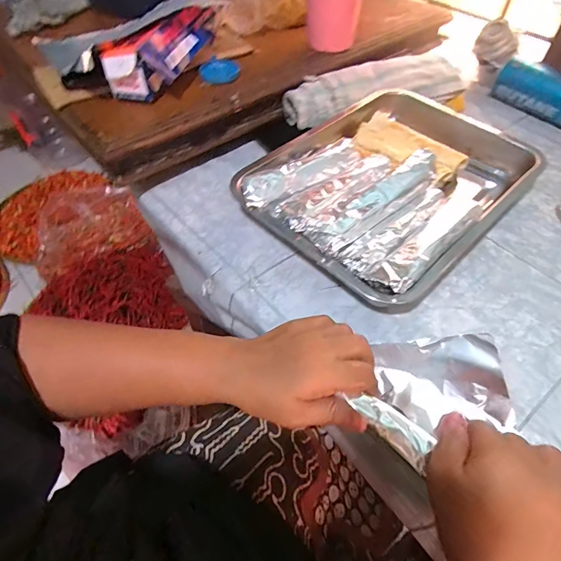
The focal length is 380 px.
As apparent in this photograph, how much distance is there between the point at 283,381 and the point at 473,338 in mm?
158

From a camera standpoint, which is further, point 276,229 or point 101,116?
point 101,116

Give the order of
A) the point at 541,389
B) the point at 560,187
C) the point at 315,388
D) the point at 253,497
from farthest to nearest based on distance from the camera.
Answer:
the point at 560,187, the point at 253,497, the point at 541,389, the point at 315,388

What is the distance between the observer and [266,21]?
62.5 centimetres

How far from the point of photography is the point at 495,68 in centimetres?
64.8

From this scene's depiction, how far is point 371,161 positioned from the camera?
0.46 m

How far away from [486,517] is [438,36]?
2.690ft

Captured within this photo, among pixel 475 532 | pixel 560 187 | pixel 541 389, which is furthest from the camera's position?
pixel 560 187

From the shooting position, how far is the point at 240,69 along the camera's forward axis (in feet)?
1.79

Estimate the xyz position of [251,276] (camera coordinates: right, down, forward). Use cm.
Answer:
(-3.2, -0.5, 42.8)

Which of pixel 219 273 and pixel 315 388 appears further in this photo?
pixel 219 273

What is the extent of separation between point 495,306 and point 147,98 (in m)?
0.49

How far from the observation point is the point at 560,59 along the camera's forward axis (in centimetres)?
61.4

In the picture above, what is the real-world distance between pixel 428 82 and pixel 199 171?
393mm

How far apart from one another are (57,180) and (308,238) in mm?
1574

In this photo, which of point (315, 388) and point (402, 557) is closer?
point (315, 388)

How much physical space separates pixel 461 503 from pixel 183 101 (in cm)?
52.3

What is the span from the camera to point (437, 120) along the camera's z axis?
1.911ft

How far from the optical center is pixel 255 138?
23.11 inches

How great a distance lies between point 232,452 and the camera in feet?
1.46

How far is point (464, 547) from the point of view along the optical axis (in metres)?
0.22

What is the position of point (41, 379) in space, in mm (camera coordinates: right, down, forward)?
(-184, 77, 290)

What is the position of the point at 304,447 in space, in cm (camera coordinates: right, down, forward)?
(3.0, 20.8, 46.7)
